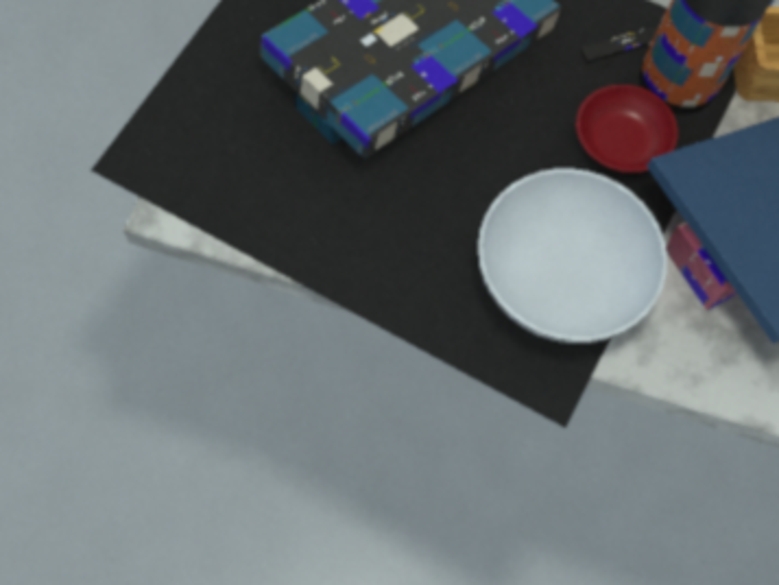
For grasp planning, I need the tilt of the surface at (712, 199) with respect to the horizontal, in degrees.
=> around 17 deg
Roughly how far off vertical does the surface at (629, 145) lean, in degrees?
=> around 90 deg
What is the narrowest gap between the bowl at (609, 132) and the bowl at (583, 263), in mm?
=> around 31 mm
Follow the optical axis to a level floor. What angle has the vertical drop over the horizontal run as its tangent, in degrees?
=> around 68 deg
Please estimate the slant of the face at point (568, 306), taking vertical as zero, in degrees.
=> around 86 deg
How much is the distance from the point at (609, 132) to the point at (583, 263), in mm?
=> around 129 mm
